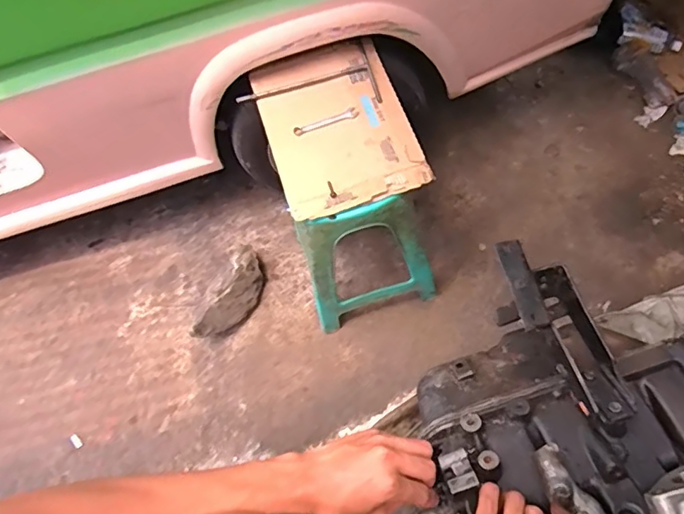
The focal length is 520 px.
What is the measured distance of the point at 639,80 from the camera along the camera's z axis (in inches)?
60.65

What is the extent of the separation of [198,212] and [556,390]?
49.98 inches

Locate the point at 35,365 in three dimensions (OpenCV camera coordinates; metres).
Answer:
(-0.791, 0.281, 1.464)

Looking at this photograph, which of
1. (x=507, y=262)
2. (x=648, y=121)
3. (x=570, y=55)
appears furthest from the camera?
(x=570, y=55)

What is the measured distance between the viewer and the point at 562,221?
1434 mm

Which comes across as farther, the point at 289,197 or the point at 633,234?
the point at 633,234

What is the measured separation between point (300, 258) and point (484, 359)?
87.6 cm

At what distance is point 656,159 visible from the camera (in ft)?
4.778

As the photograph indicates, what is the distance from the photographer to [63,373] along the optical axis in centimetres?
144.5

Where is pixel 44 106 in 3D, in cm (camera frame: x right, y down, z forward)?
(-58.9, -30.1, 111.6)

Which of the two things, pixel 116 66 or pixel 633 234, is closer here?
pixel 116 66

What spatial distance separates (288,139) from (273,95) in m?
0.120

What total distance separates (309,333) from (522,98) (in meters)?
0.977

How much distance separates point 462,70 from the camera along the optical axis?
4.155 ft

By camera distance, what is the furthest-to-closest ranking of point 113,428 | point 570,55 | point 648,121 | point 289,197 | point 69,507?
1. point 570,55
2. point 648,121
3. point 113,428
4. point 289,197
5. point 69,507

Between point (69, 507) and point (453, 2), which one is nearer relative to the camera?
point (69, 507)

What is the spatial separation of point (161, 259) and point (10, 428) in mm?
541

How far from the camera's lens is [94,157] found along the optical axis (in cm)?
127.9

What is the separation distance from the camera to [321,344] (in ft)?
4.585

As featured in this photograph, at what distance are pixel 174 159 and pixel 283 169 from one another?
379 millimetres

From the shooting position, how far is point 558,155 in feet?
4.993

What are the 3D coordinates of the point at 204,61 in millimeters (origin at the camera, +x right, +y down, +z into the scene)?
(-266, -387, 1065)

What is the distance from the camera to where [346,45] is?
1.123 m
